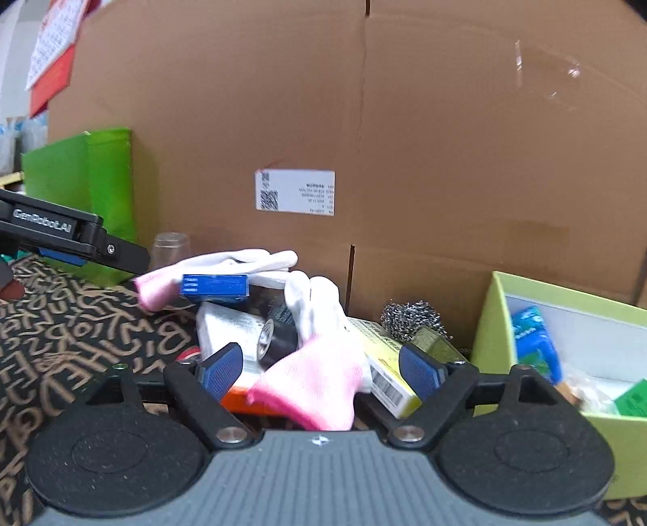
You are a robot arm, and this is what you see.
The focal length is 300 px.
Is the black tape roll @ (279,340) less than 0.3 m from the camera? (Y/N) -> Y.
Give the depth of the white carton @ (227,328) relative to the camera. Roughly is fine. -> About 0.22 m.
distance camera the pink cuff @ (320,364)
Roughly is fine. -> About 0.17 m.
